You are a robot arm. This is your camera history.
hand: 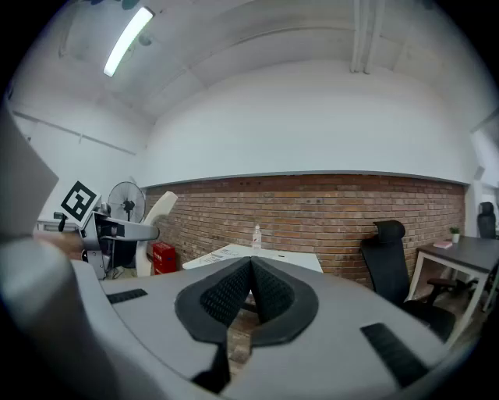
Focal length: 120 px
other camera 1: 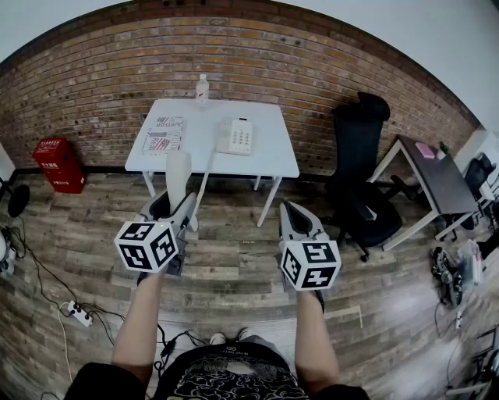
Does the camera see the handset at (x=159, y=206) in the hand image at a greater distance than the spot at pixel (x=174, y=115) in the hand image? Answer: Nope.
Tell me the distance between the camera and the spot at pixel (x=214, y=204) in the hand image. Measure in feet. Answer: That's 4.4 feet.
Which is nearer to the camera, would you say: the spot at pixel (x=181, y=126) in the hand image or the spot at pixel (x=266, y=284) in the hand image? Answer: The spot at pixel (x=266, y=284) in the hand image, by the look of it.
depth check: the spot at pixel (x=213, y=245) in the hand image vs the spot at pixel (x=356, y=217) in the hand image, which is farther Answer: The spot at pixel (x=213, y=245) in the hand image, it's more distant.
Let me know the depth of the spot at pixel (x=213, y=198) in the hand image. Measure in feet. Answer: Looks like 4.4 feet.
